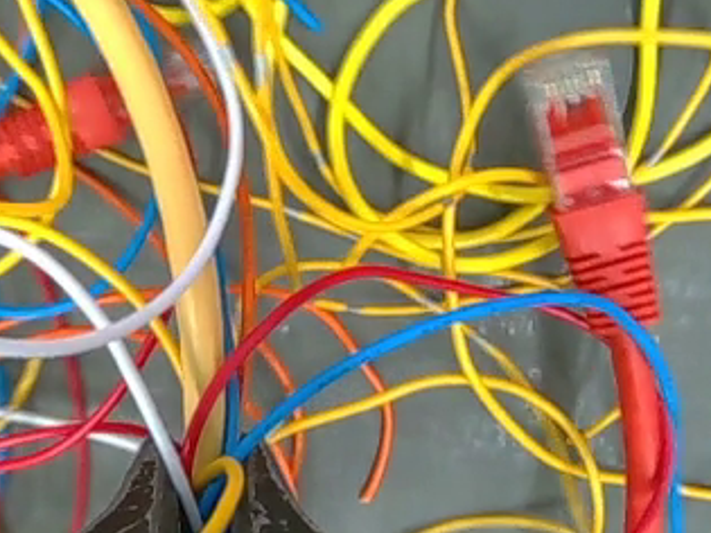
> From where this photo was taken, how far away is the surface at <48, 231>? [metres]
0.159 metres
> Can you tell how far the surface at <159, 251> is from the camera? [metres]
0.171 metres
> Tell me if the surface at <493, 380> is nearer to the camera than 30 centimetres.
Yes
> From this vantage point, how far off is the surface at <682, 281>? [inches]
7.0 inches
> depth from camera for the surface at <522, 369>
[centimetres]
18.0 centimetres
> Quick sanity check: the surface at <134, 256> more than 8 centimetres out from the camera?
Yes
